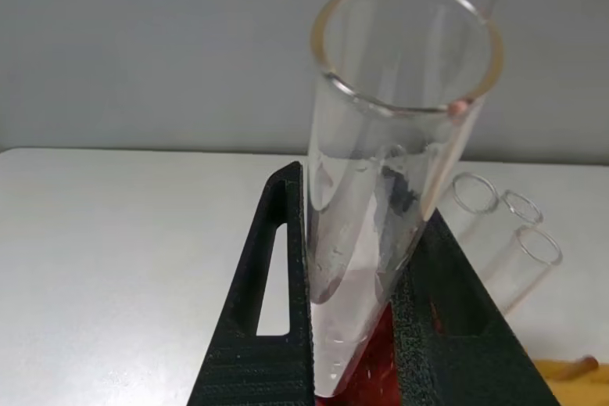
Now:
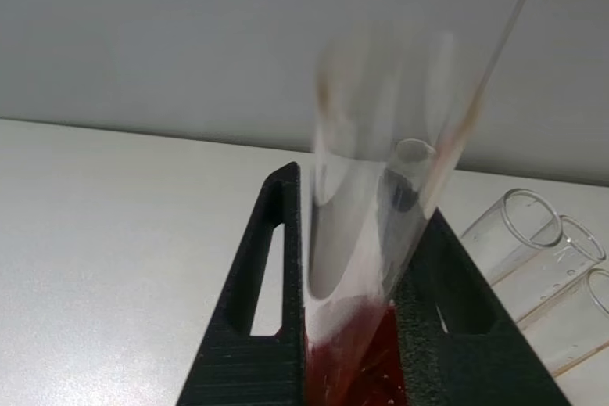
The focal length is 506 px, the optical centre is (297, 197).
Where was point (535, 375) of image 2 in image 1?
on the gripper
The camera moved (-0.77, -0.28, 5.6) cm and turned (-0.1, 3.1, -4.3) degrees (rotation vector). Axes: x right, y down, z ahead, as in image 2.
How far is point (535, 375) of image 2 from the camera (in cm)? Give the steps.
In image 1: it moves with the camera, so can't triangulate
Depth by eye ≈ 7.2 cm
